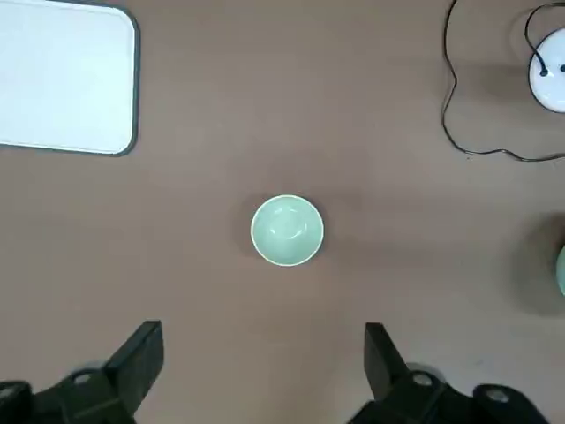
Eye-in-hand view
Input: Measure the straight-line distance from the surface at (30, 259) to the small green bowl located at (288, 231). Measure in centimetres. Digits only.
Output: 48.2
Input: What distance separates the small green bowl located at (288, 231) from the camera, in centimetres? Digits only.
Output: 60.6
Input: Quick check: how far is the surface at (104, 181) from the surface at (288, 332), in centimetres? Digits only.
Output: 43.5
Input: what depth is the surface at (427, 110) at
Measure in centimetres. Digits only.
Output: 58.8
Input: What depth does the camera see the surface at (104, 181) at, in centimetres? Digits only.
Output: 60.9
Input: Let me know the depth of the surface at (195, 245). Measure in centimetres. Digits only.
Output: 62.6
